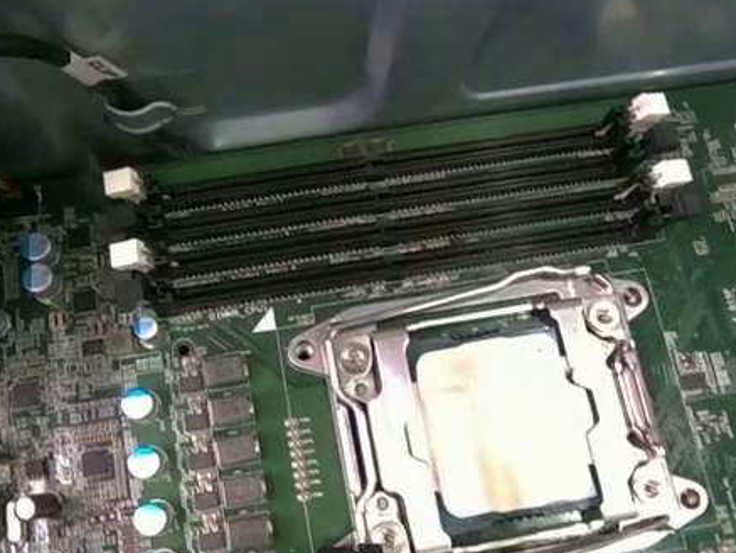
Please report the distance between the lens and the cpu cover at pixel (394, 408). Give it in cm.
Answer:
17.3 cm.
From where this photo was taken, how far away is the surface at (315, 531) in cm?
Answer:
16.7 cm.
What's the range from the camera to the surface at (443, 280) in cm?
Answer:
18.9 cm.
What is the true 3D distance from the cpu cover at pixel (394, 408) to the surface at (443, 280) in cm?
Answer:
3.9 cm.
